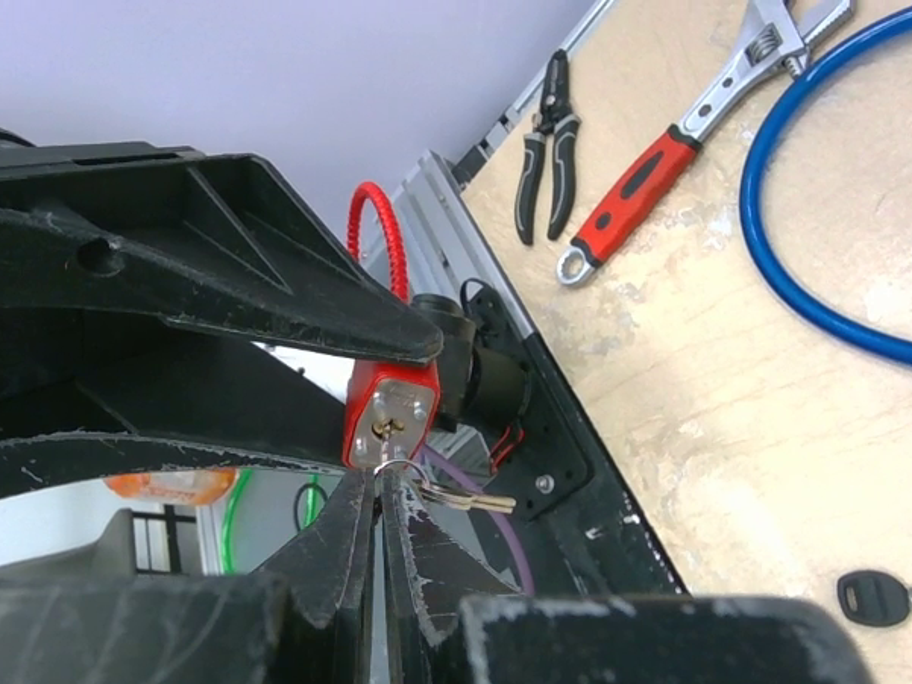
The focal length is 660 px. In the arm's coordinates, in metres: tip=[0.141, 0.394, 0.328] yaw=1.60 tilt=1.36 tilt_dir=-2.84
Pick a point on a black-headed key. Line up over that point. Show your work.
Black-headed key: pixel (879, 602)
Going straight down, the gripper lands at: (865, 579)
Error right in the picture ≈ 0.004 m
Error up in the picture ≈ -0.011 m
Picture right, in the arm's axes = (cos(yaw), sin(yaw)) = (cos(1.60), sin(1.60)) = (-0.029, 1.000)
Picture up, in the arm's axes = (-sin(yaw), cos(yaw)) = (-1.000, -0.029)
Move = error right × picture right + error up × picture up = 0.004 × (-0.029, 1.000) + (-0.011) × (-1.000, -0.029) = (0.011, 0.004) m
New position = tip + move = (0.141, 0.394) + (0.011, 0.004) = (0.152, 0.398) m
Distance to move = √(0.011² + 0.004²) = 0.012 m
Already lined up (within 0.02 m)? 0.012 < 0.02, so yes
